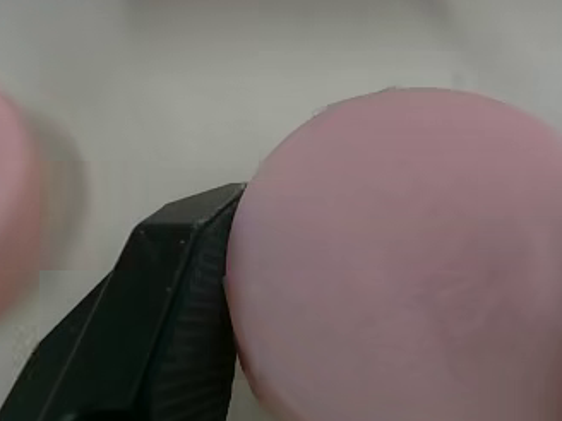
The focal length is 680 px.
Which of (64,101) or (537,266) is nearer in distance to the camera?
(537,266)

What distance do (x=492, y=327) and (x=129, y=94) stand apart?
9.5 centimetres

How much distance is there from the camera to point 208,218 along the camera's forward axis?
86 mm

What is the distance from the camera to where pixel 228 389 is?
9.1 centimetres

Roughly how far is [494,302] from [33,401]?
50 mm

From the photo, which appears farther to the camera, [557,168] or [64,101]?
[64,101]

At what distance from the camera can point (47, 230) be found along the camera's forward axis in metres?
0.126

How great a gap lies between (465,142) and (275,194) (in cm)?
2.7

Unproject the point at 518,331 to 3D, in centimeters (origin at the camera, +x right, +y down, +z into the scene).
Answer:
(2.8, 1.4, 7.8)

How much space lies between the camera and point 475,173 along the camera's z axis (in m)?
0.088

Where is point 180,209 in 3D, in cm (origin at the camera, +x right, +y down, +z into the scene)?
(-1.3, 0.0, 9.3)

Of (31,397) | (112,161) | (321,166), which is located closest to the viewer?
(31,397)

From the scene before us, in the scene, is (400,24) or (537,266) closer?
(537,266)

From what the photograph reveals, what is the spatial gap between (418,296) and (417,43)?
0.089 m

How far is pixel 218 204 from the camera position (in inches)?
3.62

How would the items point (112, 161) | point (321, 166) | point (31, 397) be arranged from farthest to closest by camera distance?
point (112, 161) > point (321, 166) > point (31, 397)

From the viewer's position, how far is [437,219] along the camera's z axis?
85 millimetres

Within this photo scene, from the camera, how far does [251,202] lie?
90 millimetres

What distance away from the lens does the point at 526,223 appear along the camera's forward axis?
8.4 centimetres

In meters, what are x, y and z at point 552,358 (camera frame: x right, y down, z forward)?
(0.031, 0.017, 0.077)

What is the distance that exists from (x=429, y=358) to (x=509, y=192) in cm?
2.4

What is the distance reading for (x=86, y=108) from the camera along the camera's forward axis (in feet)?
0.468
